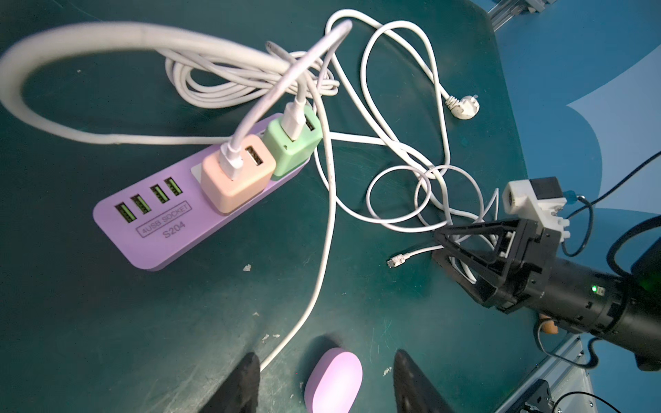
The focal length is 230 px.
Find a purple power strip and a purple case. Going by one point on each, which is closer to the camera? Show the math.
Purple power strip: pixel (143, 235), depth ≈ 14.6 cm
Purple case: pixel (334, 383), depth ≈ 20.3 cm
Depths: 14.6 < 20.3
Closer: purple power strip
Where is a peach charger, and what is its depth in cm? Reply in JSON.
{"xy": [233, 186], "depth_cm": 13.2}
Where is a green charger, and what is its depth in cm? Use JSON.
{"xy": [291, 148], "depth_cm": 15.3}
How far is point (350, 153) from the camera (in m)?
0.28
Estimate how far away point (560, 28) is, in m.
0.47
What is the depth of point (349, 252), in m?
0.25
